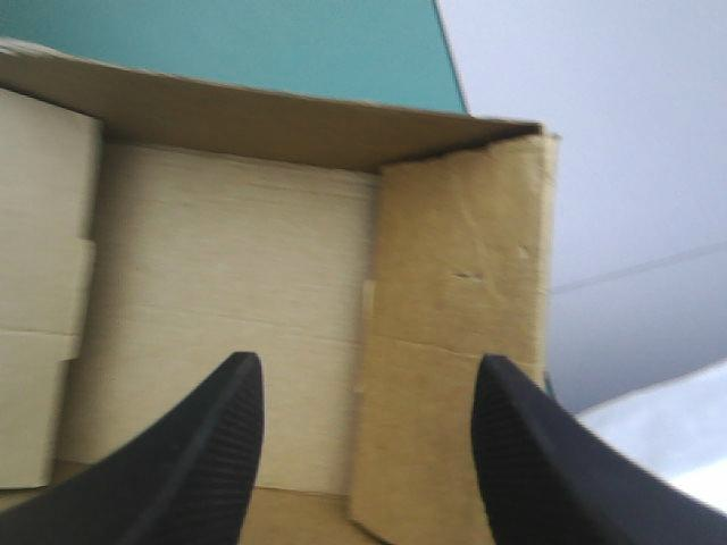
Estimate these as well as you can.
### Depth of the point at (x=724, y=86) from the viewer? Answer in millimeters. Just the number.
356

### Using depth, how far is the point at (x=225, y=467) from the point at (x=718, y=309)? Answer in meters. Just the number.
0.335

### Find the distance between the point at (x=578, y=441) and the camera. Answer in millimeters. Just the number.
86

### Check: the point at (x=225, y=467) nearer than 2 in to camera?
no

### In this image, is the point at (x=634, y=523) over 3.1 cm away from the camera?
yes

